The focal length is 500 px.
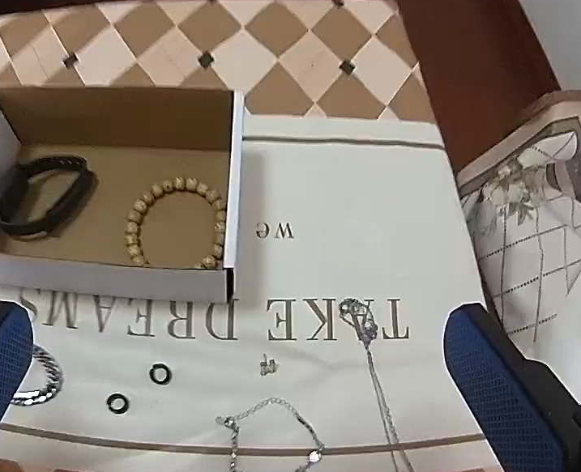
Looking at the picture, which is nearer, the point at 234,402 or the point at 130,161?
the point at 234,402

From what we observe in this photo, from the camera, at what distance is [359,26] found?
43.3 centimetres

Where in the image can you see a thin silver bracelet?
(272, 448)

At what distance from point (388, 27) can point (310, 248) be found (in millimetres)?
238

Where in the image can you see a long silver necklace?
[379,382]

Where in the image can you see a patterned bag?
(557, 229)

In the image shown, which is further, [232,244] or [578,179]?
[578,179]

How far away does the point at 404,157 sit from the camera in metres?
0.384

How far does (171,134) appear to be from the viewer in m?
0.346

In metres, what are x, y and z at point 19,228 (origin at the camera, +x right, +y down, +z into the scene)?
(-0.184, 0.000, 0.307)

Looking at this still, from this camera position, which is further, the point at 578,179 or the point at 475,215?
the point at 578,179

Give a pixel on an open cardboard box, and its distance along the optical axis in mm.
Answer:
(217, 273), 265 mm

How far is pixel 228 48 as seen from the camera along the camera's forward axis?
405mm

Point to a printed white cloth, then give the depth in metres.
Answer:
(322, 197), 0.363 metres

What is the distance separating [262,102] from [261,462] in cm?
26.7

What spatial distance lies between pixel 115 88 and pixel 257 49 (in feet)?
0.503

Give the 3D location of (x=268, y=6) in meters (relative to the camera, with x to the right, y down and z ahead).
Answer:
(-0.018, -0.212, 0.429)

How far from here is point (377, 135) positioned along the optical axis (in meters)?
0.388

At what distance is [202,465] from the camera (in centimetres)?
28.4

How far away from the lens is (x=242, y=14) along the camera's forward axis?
0.422 meters

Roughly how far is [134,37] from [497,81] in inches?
35.38

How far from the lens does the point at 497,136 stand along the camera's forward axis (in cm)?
97.5

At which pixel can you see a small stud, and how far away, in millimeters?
[267, 365], 313 millimeters
